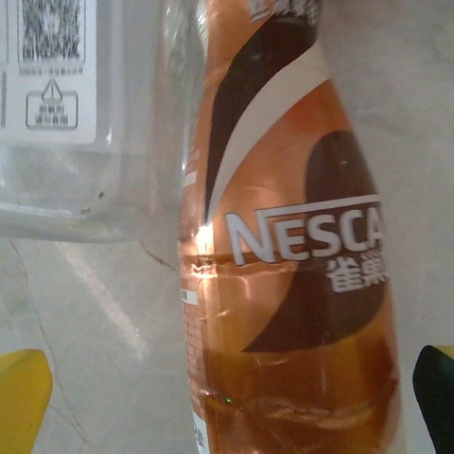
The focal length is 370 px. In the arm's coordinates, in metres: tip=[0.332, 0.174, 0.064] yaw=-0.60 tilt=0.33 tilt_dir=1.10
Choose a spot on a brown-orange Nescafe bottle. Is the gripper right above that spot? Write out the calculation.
Brown-orange Nescafe bottle: at (288, 285)
Going straight down, the gripper lands at: (232, 368)
Gap right in the image ≈ 0.012 m
Gap up in the image ≈ 0.024 m
Image right, in the arm's axes = (cos(yaw), sin(yaw)) = (cos(-0.60), sin(-0.60)) = (0.825, -0.565)
Image up, in the arm's axes = (-sin(yaw), cos(yaw)) = (0.565, 0.825)
Move = gap right × image right + gap up × image up = 0.012 × (0.825, -0.565) + 0.024 × (0.565, 0.825) = (0.023, 0.013) m
New position = tip + move = (0.332, 0.174) + (0.023, 0.013) = (0.355, 0.187) m
Distance to move = √(0.023² + 0.013²) = 0.026 m
Lined up (within 0.02 m)? 0.026 ≥ 0.02, so no
